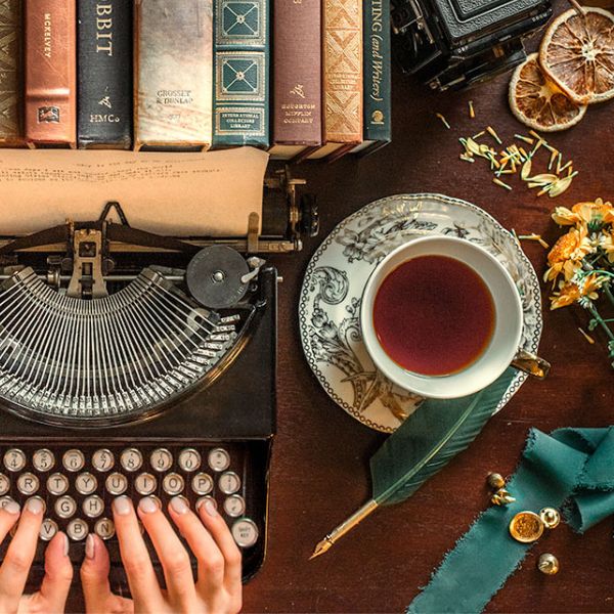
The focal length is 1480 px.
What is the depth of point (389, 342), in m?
0.895
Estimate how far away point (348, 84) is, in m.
0.837
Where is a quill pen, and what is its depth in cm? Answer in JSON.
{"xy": [423, 449], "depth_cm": 90.9}
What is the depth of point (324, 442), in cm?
92.8
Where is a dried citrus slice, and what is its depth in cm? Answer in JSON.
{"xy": [541, 99], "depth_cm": 93.5}
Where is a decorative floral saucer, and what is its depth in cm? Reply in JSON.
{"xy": [352, 276], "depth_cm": 91.2}
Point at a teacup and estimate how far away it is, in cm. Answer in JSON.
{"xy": [497, 327], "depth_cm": 89.0}
